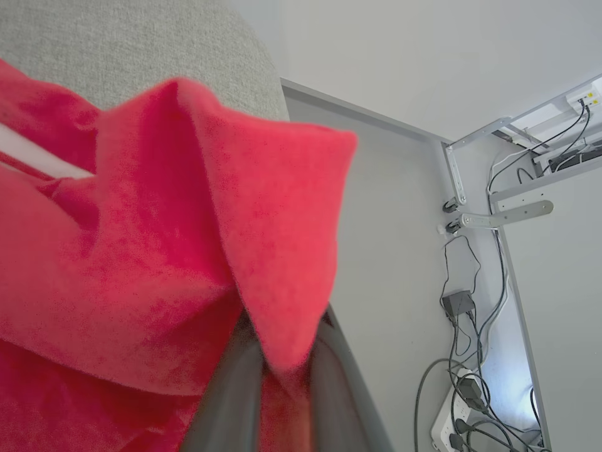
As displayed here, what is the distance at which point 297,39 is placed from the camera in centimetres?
54.7

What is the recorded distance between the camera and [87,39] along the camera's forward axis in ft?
0.661

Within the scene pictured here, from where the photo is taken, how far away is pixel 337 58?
1.958ft

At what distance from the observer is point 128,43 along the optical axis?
0.223m

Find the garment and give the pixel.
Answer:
(97, 251)

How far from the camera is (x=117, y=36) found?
219 mm

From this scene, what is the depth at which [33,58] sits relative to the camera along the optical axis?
0.171 metres

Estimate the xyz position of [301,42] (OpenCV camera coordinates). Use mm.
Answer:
(2, -327, 554)

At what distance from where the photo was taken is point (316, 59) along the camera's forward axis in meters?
0.597

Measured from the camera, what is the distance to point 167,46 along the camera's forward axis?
0.800 ft
